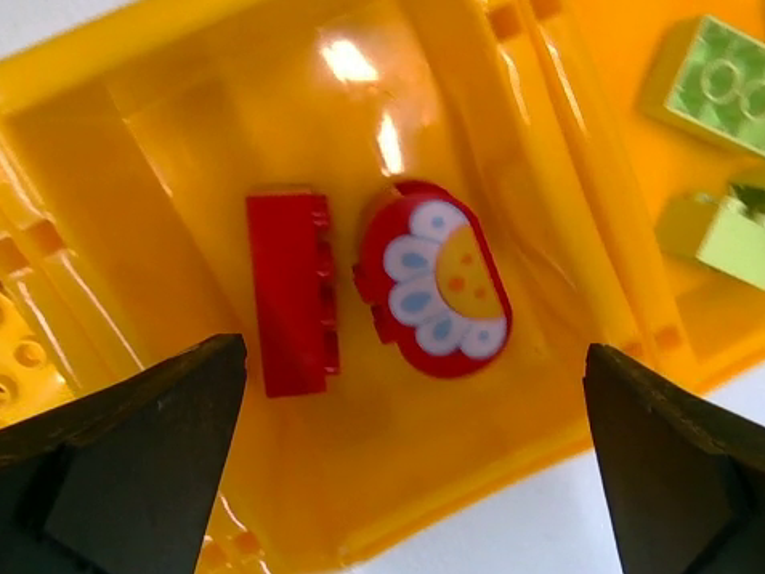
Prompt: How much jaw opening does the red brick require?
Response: Approximately 2.4 cm

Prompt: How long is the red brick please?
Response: Approximately 6.3 cm

